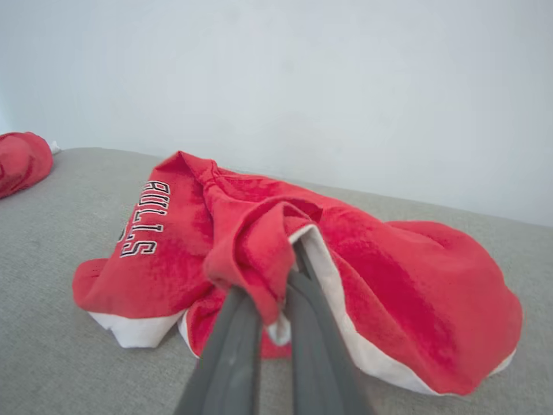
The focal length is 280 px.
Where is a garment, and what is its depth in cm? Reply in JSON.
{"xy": [425, 307], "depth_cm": 16.4}
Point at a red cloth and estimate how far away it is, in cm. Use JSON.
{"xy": [16, 159], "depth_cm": 37.7}
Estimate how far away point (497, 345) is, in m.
0.166
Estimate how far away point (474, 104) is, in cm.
41.9
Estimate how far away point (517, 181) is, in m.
0.445
